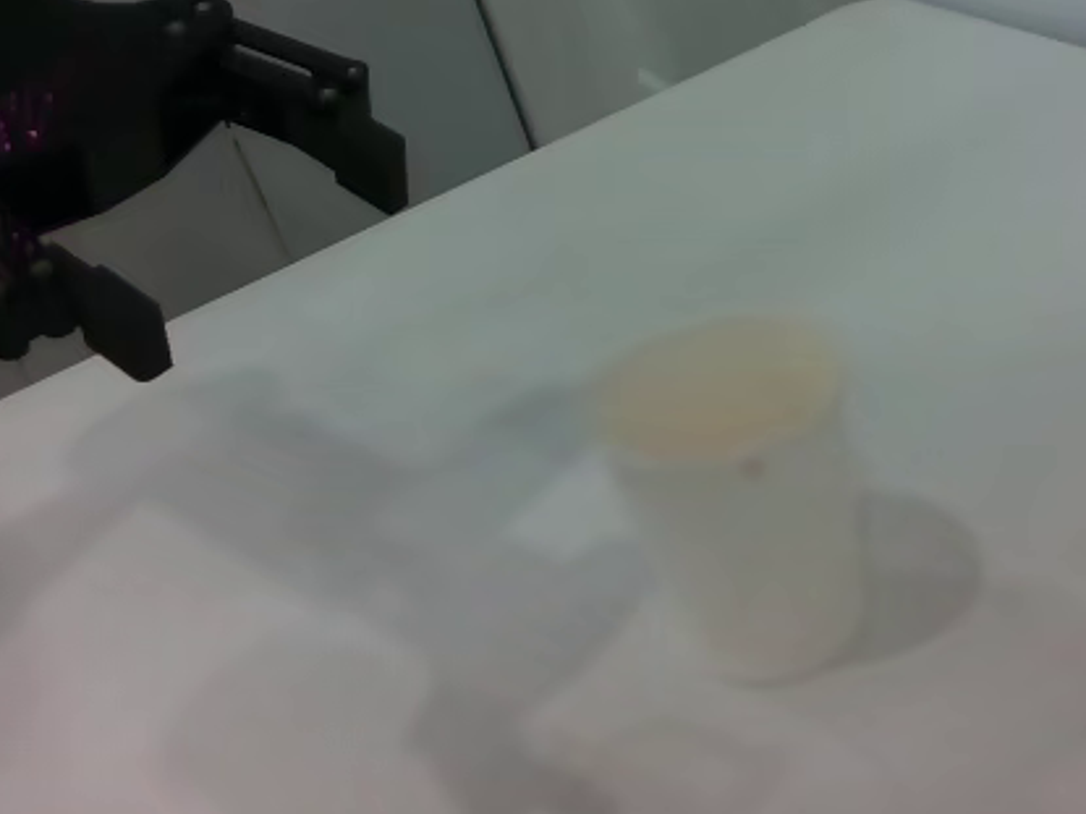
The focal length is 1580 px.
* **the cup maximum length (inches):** 4.0
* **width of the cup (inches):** 2.4
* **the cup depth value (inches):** 17.5
